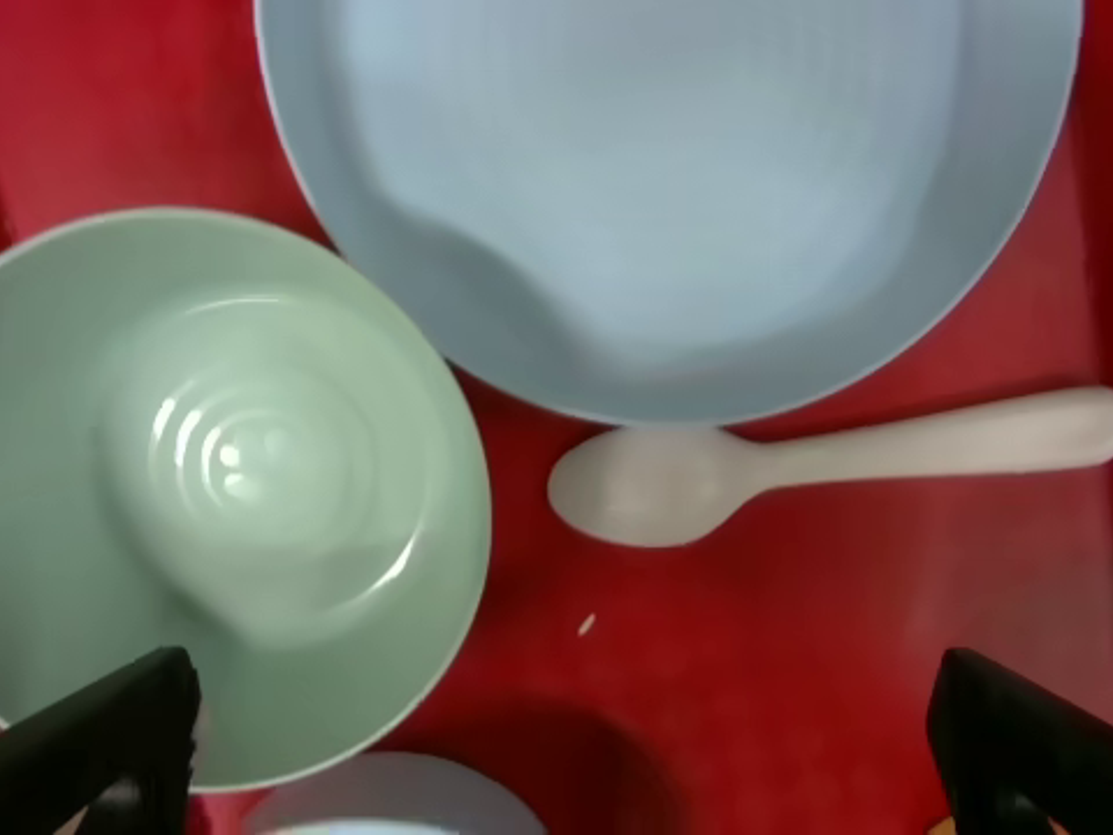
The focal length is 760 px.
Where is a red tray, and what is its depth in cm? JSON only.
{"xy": [849, 673], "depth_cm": 21.5}
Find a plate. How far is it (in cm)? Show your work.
Position in the image: (664, 186)
Opposite edges: (318, 213), (1023, 213)
Apparent size = 1023 - 318 = 705 px
Physical size ≈ 16.4 cm
Depth = focal length * physical size / apparent size = 760 * 16.4 / 705 = 17.7 cm
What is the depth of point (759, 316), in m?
0.197
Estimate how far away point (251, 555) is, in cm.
19.5
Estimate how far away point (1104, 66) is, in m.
0.188
